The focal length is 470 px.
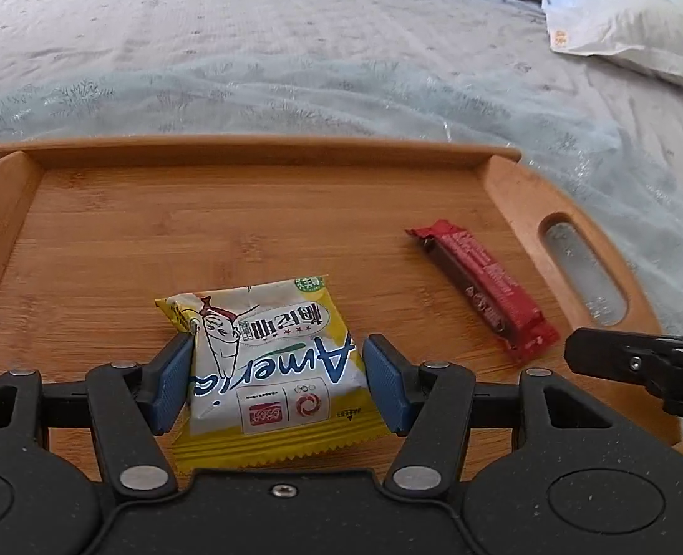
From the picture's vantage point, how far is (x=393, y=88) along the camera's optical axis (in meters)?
0.374

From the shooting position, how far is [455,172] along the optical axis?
1.029 ft

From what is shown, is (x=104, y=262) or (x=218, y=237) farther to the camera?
(x=218, y=237)

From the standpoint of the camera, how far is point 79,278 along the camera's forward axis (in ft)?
0.643

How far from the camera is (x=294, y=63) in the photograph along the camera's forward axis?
388mm

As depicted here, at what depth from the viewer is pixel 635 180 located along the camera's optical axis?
0.376 meters

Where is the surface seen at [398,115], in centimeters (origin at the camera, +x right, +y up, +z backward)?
(4.8, 12.7, -35.4)

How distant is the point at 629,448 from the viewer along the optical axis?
0.065 meters

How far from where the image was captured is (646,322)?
204 millimetres

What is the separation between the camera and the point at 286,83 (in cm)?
36.4

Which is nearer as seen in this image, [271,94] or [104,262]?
[104,262]

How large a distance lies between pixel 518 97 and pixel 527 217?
275mm

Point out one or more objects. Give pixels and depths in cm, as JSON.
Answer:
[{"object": "red chocolate bar", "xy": [480, 284], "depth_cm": 21.9}, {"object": "wooden tray", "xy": [249, 148], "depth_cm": 27.1}, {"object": "yellow snack packet", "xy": [268, 330], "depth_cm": 16.5}, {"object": "white pillow", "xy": [630, 19], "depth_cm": 66.6}, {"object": "pale patterned bedspread", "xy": [287, 43], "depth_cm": 47.9}]

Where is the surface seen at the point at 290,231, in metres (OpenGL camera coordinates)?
(-0.027, 0.024, -0.243)

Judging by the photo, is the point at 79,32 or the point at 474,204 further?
the point at 79,32

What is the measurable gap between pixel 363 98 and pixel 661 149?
39.8 centimetres

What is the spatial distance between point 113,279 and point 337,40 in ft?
1.469

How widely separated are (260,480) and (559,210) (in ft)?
0.846
